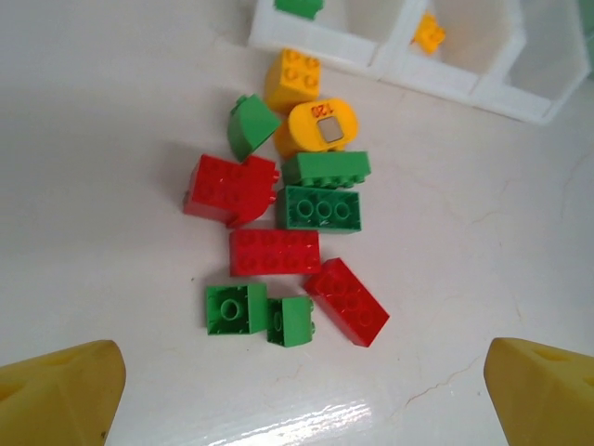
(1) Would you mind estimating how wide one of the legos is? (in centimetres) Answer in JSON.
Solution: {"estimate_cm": 3.1}
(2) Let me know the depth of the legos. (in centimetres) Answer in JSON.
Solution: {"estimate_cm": 26.5}
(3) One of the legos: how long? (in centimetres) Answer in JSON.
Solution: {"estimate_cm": 6.6}
